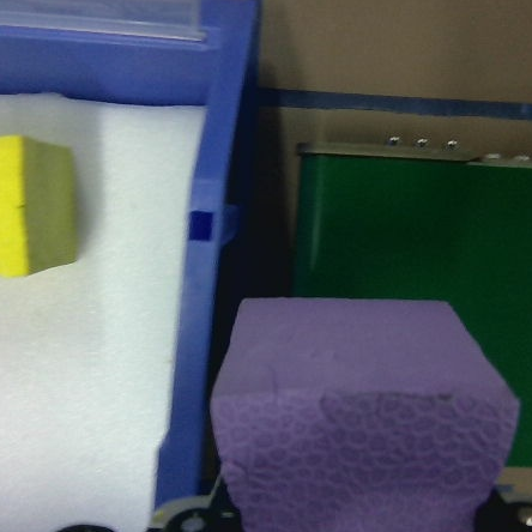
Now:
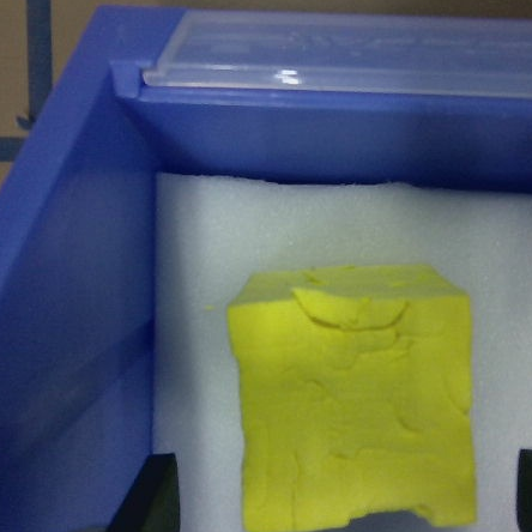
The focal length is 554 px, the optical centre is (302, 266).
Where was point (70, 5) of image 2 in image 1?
out of view
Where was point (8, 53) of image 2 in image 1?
out of view
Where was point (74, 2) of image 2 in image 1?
out of view
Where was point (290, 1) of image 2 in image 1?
out of view
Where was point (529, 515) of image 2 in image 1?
on the gripper
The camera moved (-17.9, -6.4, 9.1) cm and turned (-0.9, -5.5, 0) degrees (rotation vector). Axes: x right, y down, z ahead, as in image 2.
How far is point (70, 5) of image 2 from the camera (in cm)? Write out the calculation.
In image 1: out of view, so can't triangulate
Depth ≈ 21.9 cm
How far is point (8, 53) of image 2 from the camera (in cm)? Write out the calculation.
In image 1: out of view, so can't triangulate
Depth ≈ 21.9 cm
